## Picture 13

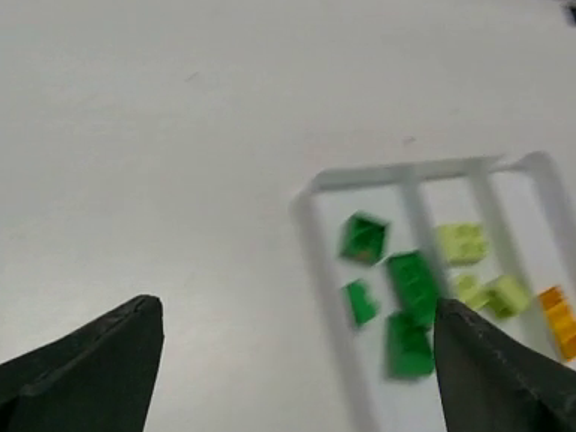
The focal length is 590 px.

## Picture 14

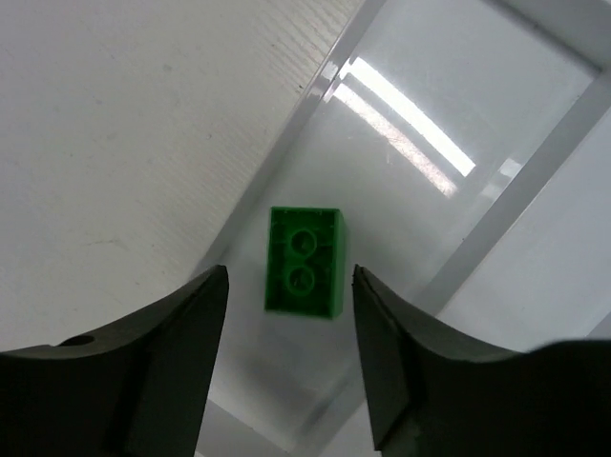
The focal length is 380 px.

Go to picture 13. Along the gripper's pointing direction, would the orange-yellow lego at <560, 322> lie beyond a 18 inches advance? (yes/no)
No
